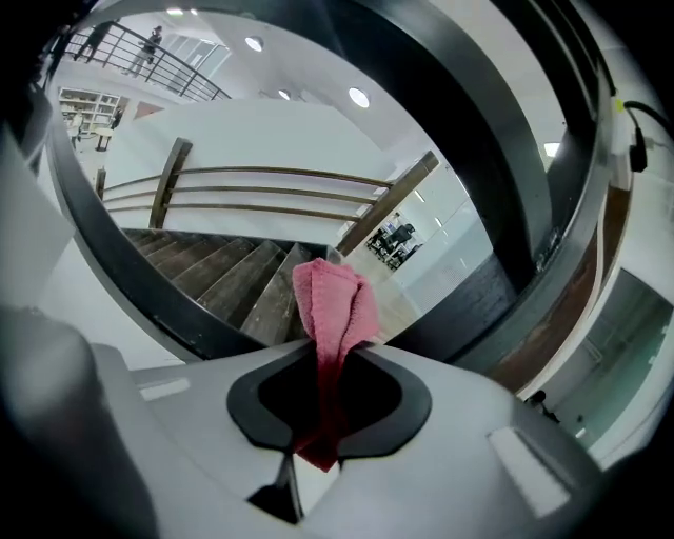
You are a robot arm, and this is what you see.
the surface at (417,275) z distance from camera = 2601 millimeters
the cloth at (336,304) depth = 97 millimeters
the surface at (352,320) depth = 96 millimeters
farther object (the surface at (437,263) | the surface at (290,308)) = The surface at (437,263)
d(the cloth at (336,304), the surface at (215,163)) = 1686 millimeters
